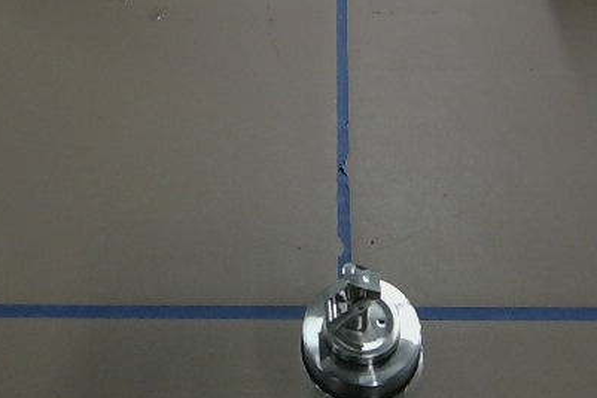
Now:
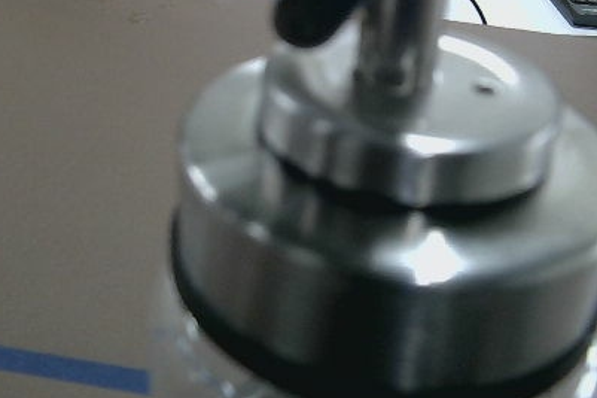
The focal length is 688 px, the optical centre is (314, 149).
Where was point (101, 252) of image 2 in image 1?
[201, 237]
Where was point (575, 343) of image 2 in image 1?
[412, 371]
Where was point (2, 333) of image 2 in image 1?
[167, 298]
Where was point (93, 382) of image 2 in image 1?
[223, 318]
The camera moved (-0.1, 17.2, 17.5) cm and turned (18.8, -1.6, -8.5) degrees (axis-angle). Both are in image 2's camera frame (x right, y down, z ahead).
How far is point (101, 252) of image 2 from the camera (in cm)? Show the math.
Same point in image 1: (201, 237)
Lens distortion: small
Without the rotation = (201, 237) rotated by (-18.8, 1.6, 8.5) degrees = (180, 465)
Disparity in y = 465 − 252 = 213 px
Pixels from centre = 465 − 149 = 316 px
Depth = (focal length × move down − pixels from centre × move ahead) ÷ disparity = (688 × 17.2 − 316 × 17.5) ÷ 213 = (11833.6 − 5530) ÷ 213 = 6303.6 ÷ 213 = 29.6 cm
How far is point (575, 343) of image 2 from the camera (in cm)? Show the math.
Same point in image 1: (412, 371)
Lens distortion: small
Without the rotation = (412, 371) rotated by (-18.8, 1.6, 8.5) degrees = (393, 680)
Disparity in y = 680 − 343 = 337 px
Pixels from centre = 680 − 149 = 531 px
Depth = (focal length × move down − pixels from centre × move ahead) ÷ disparity = (688 × 17.2 − 531 × 17.5) ÷ 337 = (11833.6 − 9292.5) ÷ 337 = 2541.1 ÷ 337 = 7.5 cm
